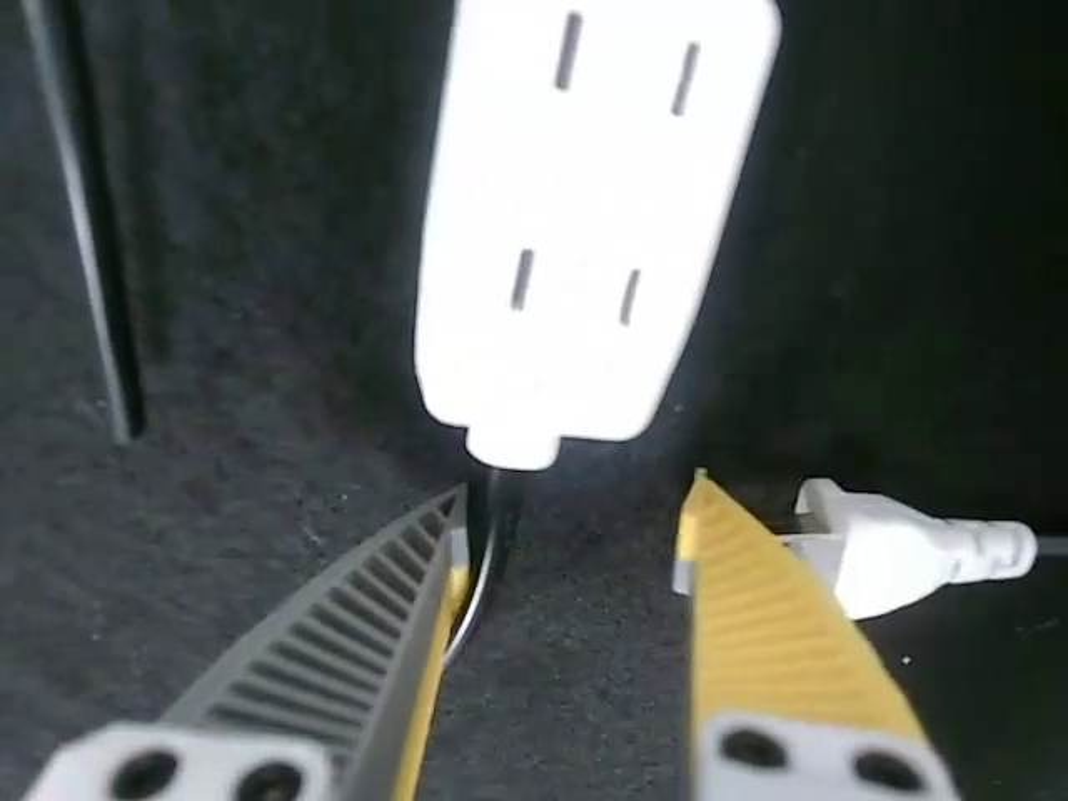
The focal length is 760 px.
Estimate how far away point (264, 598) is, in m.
0.13
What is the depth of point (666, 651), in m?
0.14
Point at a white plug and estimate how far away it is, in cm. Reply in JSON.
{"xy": [910, 553], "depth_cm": 11.9}
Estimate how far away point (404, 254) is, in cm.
10.0
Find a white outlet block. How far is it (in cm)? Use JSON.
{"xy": [593, 219], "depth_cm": 8.0}
